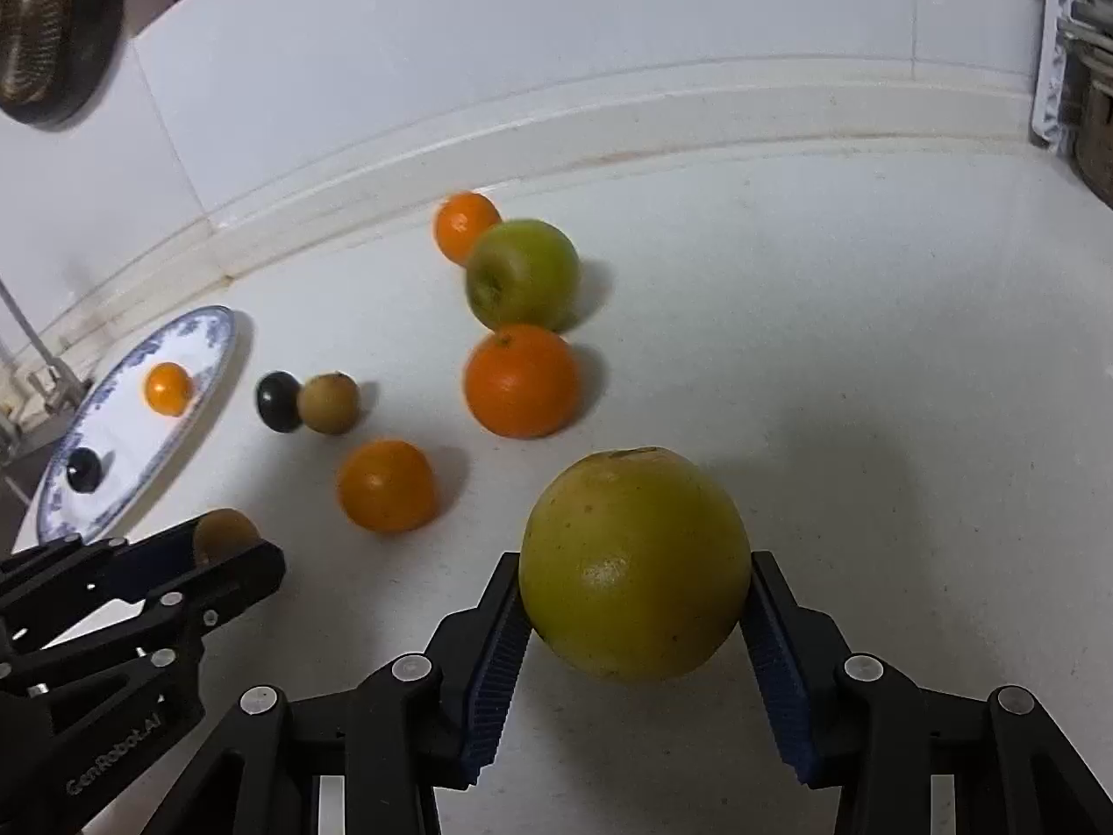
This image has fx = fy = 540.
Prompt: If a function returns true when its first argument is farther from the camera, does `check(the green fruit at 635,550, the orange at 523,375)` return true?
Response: no

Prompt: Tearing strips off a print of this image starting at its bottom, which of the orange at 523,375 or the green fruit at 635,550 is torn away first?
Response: the green fruit

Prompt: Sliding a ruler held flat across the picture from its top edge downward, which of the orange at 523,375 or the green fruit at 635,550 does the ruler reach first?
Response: the orange

